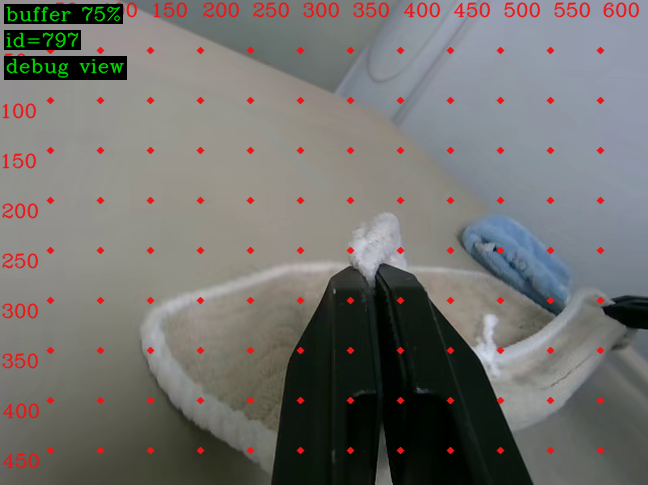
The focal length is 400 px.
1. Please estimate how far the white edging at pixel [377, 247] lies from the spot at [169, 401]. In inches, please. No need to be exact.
4
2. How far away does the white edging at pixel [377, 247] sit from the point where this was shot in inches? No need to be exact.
4
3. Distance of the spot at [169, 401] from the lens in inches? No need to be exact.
6
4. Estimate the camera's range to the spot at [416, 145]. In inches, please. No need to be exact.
33
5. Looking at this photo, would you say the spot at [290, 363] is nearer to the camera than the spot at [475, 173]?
yes
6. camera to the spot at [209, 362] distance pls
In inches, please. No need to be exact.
6
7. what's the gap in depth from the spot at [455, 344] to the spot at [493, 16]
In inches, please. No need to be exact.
31
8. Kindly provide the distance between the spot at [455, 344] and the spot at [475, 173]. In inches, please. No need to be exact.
35
